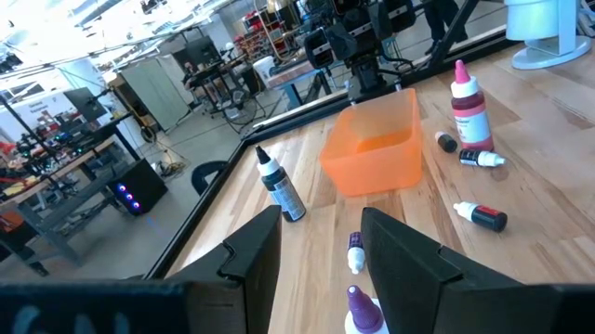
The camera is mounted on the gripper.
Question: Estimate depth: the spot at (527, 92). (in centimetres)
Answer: 44.3

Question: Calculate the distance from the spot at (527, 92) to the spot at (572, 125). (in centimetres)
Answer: 12.0

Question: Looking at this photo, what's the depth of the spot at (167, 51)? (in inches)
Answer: 195.9

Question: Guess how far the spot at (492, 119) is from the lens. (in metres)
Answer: 0.427

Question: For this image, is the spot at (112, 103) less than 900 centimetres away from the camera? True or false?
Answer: true

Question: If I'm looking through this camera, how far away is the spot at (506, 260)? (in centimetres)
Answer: 25.0

